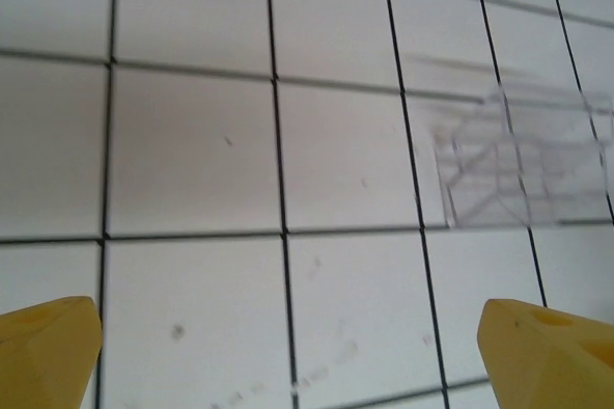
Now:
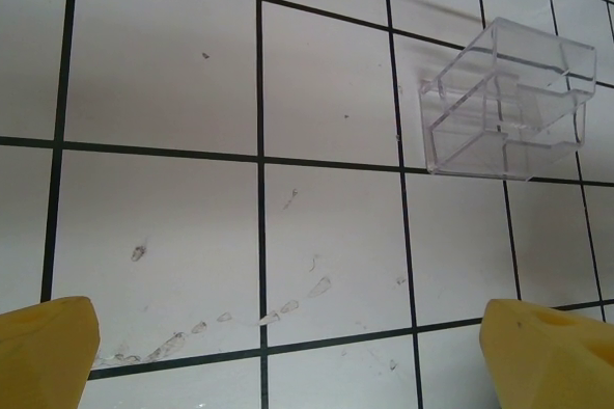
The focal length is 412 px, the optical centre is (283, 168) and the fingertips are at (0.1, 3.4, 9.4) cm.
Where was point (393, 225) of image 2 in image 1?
[416, 284]
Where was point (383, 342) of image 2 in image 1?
[413, 405]
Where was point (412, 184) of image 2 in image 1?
[432, 241]
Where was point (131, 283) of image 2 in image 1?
[172, 362]
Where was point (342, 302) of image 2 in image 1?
[370, 365]
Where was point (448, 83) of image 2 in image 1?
[463, 139]
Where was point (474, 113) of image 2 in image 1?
[492, 167]
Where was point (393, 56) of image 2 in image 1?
[407, 118]
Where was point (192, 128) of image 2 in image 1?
[220, 211]
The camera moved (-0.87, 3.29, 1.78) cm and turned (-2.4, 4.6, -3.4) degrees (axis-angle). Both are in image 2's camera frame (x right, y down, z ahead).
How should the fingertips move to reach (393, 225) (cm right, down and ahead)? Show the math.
Match in image 1: (416, 284)
Lens distortion: small
With the camera's turn undone = (416, 284) rotated by (2.4, -4.6, 3.4) degrees = (373, 270)
Disparity in y = 270 - 225 = 45 px
Pixels from centre = 270 - 168 = 102 px
Depth = (focal length × move down - pixels from centre × move ahead) / disparity = (412 × 3.29 - 102 × 1.78) / 45 = (1355.48 - 181.56) / 45 = 1173.92 / 45 = 26.1 cm
Right of the camera = (x - centre x) × depth / focal length = (393 - 283) × 26.1 / 412 = 7.0 cm
Down from the camera = (y - centre y) × depth / focal length = (225 - 168) × 26.1 / 412 = 3.6 cm
From the fingertips = (right, down, depth) - fingertips = (7.0, 3.6, 26.1) - (0.1, 3.4, 9.4) = (6.9, 0.2, 16.7) cm
Between the fingers? no
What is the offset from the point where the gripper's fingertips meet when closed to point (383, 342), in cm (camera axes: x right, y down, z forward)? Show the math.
Match in image 1: (413, 405)
Lens distortion: small
With the camera's turn undone = (413, 405) rotated by (2.4, -4.6, 3.4) degrees = (362, 384)
Disparity in y = 384 - 342 = 42 px
Pixels from centre = 384 - 168 = 216 px
Depth = (focal length × move down - pixels from centre × move ahead) / disparity = (412 × 3.29 - 216 × 1.78) / 42 = (1355.48 - 384.48) / 42 = 971 / 42 = 23.1 cm
Right of the camera = (x - centre x) × depth / focal length = (383 - 283) × 23.1 / 412 = 5.6 cm
Down from the camera = (y - centre y) × depth / focal length = (342 - 168) × 23.1 / 412 = 9.8 cm
From the fingertips = (right, down, depth) - fingertips = (5.6, 9.8, 23.1) - (0.1, 3.4, 9.4) = (5.5, 6.4, 13.7) cm
Between the fingers? no
